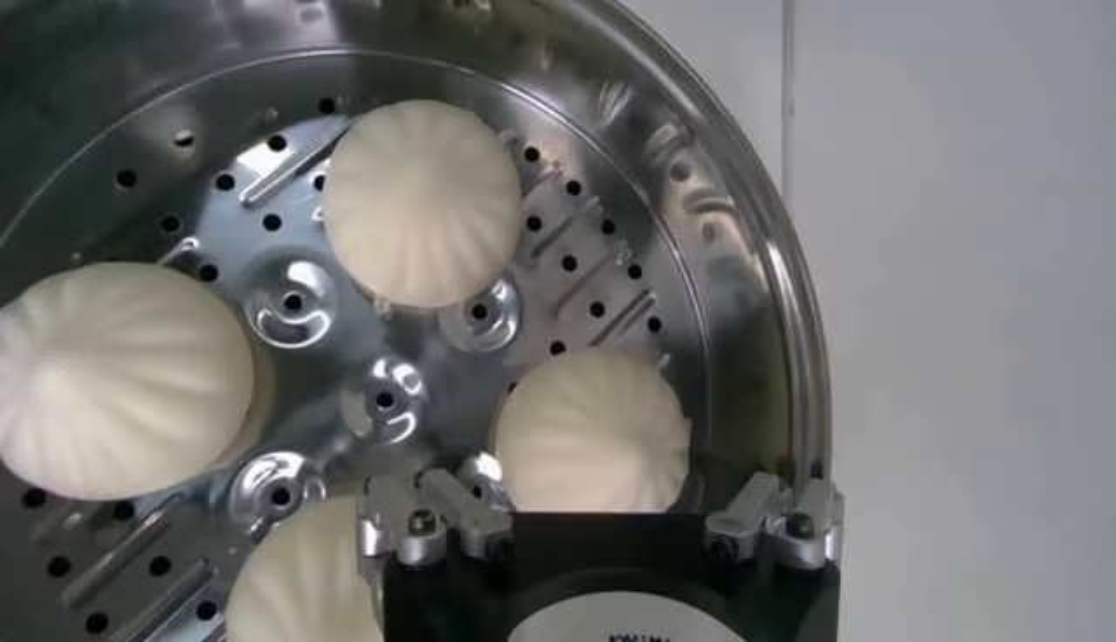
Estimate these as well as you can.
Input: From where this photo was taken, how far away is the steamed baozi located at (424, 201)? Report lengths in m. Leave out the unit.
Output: 0.192
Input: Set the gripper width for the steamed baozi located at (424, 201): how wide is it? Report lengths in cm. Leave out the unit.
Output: 7.1
